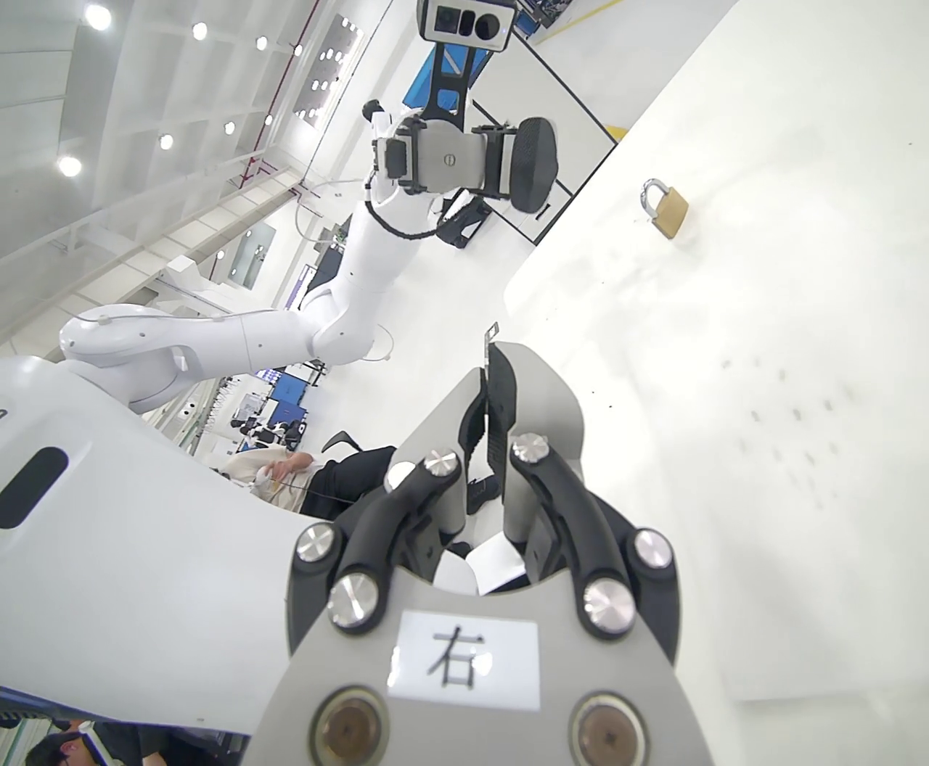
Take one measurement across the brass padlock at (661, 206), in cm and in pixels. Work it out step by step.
Physical size ≈ 4.3 cm
Endpoints: (649, 219), (677, 191)
Size in the image = sqrt((677 - 649)^2 + (219 - 191)^2) = 40 px
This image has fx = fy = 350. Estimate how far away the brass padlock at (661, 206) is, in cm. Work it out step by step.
Depth = focal length * physical size / size in the image = 350 * 4.3 / 40 = 37.6 cm
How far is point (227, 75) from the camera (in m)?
3.974
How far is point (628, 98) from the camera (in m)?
2.185
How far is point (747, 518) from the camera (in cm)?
21.5
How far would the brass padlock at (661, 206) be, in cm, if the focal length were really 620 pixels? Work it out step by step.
Depth = focal length * physical size / size in the image = 620 * 4.3 / 40 = 66.7 cm
